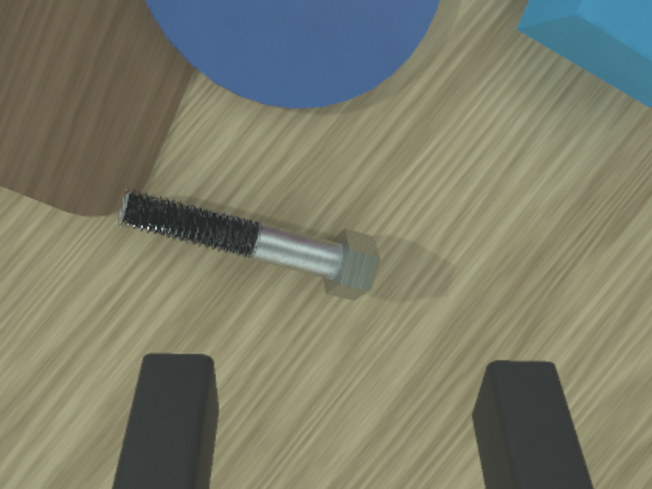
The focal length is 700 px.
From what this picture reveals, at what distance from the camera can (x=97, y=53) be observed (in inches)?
7.89

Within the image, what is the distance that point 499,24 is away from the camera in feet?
0.774

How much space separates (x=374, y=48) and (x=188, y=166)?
0.068m

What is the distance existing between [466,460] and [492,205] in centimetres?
9.5

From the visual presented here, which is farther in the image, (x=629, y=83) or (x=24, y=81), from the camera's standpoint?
(x=629, y=83)

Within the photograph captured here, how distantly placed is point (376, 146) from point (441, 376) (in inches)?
3.36

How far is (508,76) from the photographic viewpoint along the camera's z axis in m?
0.240

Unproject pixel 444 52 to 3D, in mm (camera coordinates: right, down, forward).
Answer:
(39, -62, 232)

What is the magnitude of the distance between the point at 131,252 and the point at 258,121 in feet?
0.182

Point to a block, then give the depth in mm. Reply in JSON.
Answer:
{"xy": [651, 0], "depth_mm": 213}

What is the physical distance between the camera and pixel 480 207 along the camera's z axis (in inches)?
9.61

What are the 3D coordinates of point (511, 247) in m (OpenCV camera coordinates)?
(0.066, 0.001, 0.250)

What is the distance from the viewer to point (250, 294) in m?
0.225

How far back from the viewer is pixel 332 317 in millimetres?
234

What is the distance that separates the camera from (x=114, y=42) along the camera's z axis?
20.1 cm

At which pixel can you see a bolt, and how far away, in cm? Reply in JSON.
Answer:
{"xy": [261, 242], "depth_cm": 20.7}

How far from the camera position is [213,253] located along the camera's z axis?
0.219m
